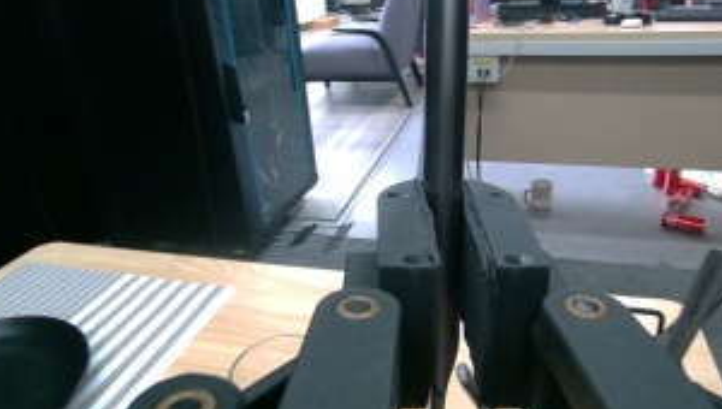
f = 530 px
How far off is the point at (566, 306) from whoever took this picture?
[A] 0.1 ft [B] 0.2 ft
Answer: B
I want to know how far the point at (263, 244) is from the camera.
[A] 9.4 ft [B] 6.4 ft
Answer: B
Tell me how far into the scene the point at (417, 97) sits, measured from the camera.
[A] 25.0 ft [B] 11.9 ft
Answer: B
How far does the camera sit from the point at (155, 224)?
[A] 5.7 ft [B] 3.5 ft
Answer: A
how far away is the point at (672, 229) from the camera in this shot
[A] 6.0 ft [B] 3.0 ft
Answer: A
